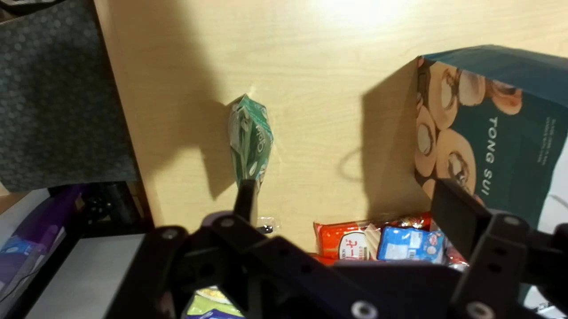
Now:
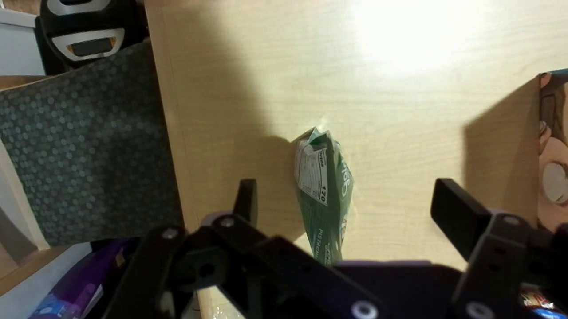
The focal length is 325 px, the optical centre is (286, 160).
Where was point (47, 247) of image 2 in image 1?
[6, 193]
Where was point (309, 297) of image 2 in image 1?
on the gripper
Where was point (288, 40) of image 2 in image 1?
[221, 20]
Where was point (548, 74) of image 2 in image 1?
[422, 57]
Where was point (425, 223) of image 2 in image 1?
[334, 168]
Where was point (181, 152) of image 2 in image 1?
[133, 113]
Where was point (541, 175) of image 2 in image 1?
[416, 133]
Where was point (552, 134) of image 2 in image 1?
[423, 103]
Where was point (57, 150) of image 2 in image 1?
[6, 102]
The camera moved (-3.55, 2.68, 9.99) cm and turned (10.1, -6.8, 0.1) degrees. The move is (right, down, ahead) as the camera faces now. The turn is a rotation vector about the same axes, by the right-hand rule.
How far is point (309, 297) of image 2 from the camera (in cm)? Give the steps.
In image 1: it moves with the camera, so can't triangulate
Depth ≈ 7.4 cm
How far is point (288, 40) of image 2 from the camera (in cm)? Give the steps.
In image 1: (221, 20)
Lens distortion: small
With the camera's turn undone = (221, 20) rotated by (-10.1, 6.8, -0.1) degrees = (263, 85)
Disparity in y = 85 - 40 = 45 px
Pixels from centre = 85 - 160 = -75 px
Depth = (focal length * move down - pixels from centre * move ahead) / disparity = (325 * 2.68 - (-75) * 9.99) / 45 = (871 - (-749.25)) / 45 = 1620.25 / 45 = 36.0 cm
